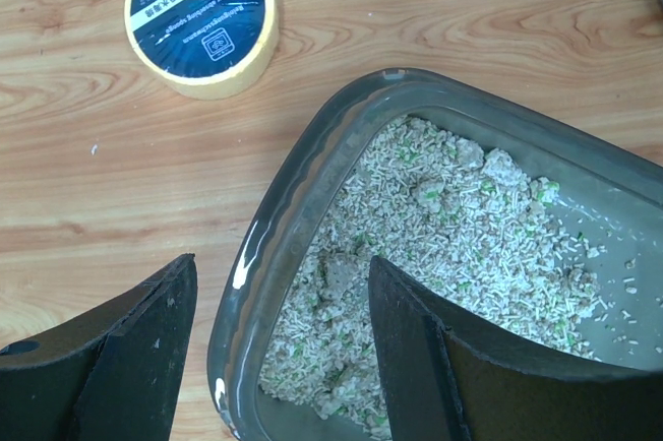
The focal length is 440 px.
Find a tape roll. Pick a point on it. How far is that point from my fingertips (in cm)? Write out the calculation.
Where the fingertips would meet: pixel (281, 263), depth ≈ 14.9 cm
Tape roll: pixel (200, 7), depth ≈ 29.8 cm
Forward = object depth − fingertip depth = 29.8 − 14.9 = 14.9 cm
Right of the fingertips ≈ -5.6 cm
Down from the fingertips ≈ -15.7 cm
Straight-line distance = √(forward² + right² + down²) = √(14.9² + (-5.6)² + (-15.7)²) = 22.4 cm
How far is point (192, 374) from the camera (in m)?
0.336
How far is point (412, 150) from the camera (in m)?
0.312
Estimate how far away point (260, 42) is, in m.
0.297
